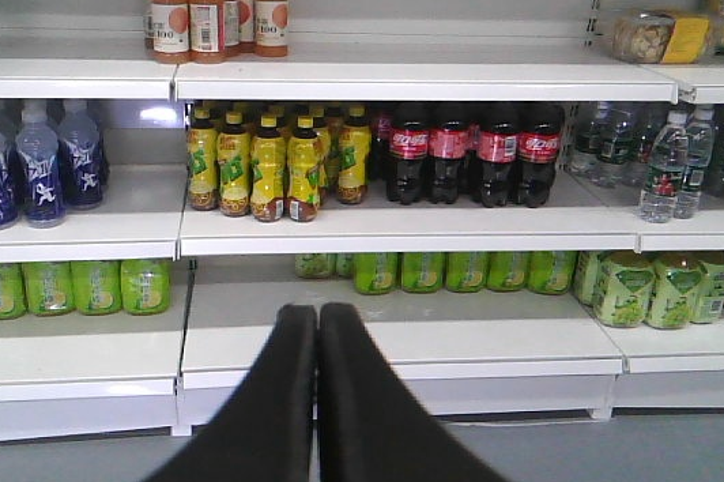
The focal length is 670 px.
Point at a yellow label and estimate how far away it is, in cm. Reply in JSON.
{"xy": [690, 33], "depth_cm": 131.7}
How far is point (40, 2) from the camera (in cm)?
137.5
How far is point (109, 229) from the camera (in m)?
1.266
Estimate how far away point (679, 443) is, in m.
1.402
